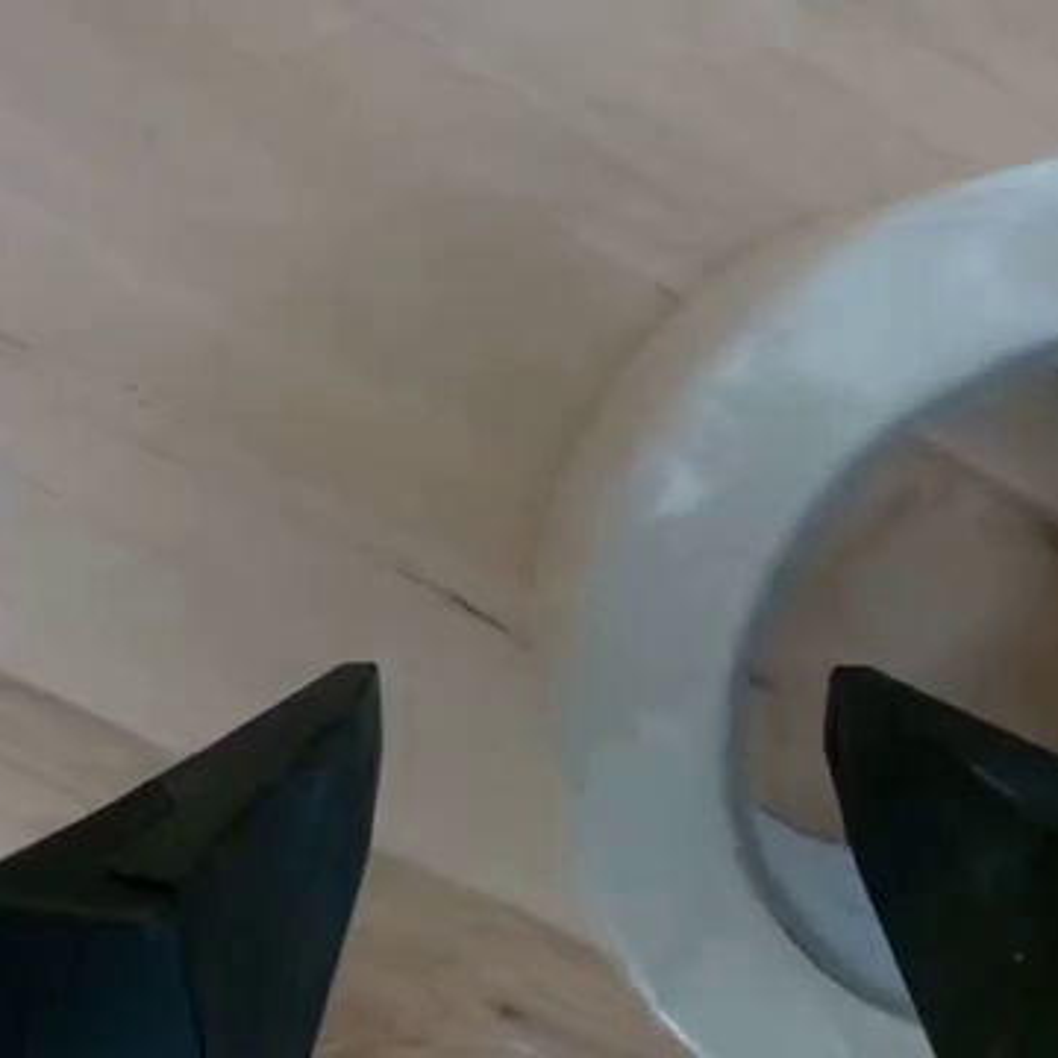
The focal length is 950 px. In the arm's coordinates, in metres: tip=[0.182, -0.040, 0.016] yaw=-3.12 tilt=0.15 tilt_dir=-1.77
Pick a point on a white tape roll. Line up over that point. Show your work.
White tape roll: at (1018, 559)
Spot straight below the gripper: (610, 694)
Gap right in the picture ≈ 0.062 m
Gap up in the picture ≈ 0.009 m
Picture right, in the arm's axes = (cos(yaw), sin(yaw)) = (cos(-3.12), sin(-3.12)) = (-1.000, -0.022)
Picture up, in the arm's axes = (-sin(yaw), cos(yaw)) = (0.022, -1.000)
Move = gap right × picture right + gap up × picture up = 0.062 × (-1.000, -0.022) + 0.009 × (0.022, -1.000) = (-0.062, -0.010) m
Goal = tip + move = (0.182, -0.040) + (-0.062, -0.010) = (0.120, -0.050) m
Length of the move = √((-0.062)² + (-0.010)²) = 0.063 m
Lined up before the move (within 0.02 m)? 0.063 ≥ 0.02, so no
